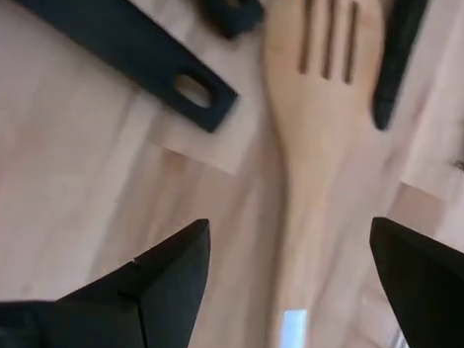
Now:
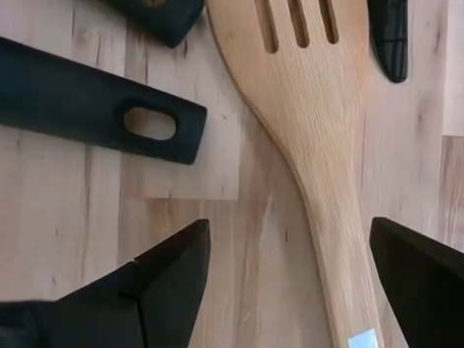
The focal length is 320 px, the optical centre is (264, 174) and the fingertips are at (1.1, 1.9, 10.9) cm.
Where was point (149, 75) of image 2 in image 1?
[203, 55]
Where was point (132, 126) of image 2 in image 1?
[179, 86]
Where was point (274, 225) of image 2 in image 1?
[256, 204]
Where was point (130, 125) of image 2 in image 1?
[177, 85]
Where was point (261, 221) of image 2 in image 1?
[246, 197]
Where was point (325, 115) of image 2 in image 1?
[324, 135]
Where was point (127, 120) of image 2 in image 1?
[176, 81]
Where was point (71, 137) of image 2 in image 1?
[132, 77]
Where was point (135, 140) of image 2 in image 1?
[179, 98]
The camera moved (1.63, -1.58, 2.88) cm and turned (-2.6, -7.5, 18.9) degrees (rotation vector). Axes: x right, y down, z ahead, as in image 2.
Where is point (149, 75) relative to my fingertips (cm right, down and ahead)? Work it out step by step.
In image 1: (203, 55)
Lens distortion: small
Without the rotation = (203, 55) rotated by (2.6, 7.5, -18.9) degrees = (207, 61)
Disparity in x = 207 − 149 = 58 px
Pixels from centre = 207 − 264 = -57 px
Depth = (focal length × move right − pixels from centre × move ahead) / disparity = (320 × 1.63 − (-57) × 2.88) / 58 = (521.6 − (-164.16)) / 58 = 685.76 / 58 = 11.8 cm
Right of the camera = (x − centre x) × depth / focal length = (149 − 264) × 11.8 / 320 = -4.2 cm
Down from the camera = (y − centre y) × depth / focal length = (75 − 174) × 11.8 / 320 = -3.7 cm
Offset = (right, down, depth) − fingertips = (-4.2, -3.7, 11.8) − (1.1, 1.9, 10.9) = (-5.3, -5.6, 0.9) cm
Between the fingers? no
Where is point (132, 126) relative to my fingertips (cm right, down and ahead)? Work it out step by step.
In image 1: (179, 86)
Lens distortion: small
Without the rotation = (179, 86) rotated by (2.6, 7.5, -18.9) degrees = (196, 98)
Disparity in x = 196 − 132 = 64 px
Pixels from centre = 196 − 264 = -68 px
Depth = (focal length × move right − pixels from centre × move ahead) / disparity = (320 × 1.63 − (-68) × 2.88) / 64 = (521.6 − (-195.84)) / 64 = 717.44 / 64 = 11.2 cm
Right of the camera = (x − centre x) × depth / focal length = (132 − 264) × 11.2 / 320 = -4.6 cm
Down from the camera = (y − centre y) × depth / focal length = (126 − 174) × 11.2 / 320 = -1.7 cm
Offset = (right, down, depth) − fingertips = (-4.6, -1.7, 11.2) − (1.1, 1.9, 10.9) = (-5.7, -3.6, 0.3) cm
Between the fingers? no
